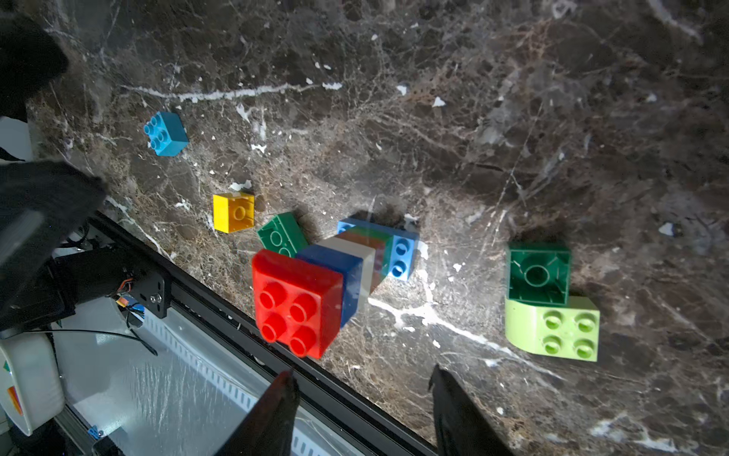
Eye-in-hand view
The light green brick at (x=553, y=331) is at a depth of sixteen centimetres.
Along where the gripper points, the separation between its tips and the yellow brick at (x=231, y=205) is seventeen centimetres.
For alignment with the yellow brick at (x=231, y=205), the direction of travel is left.
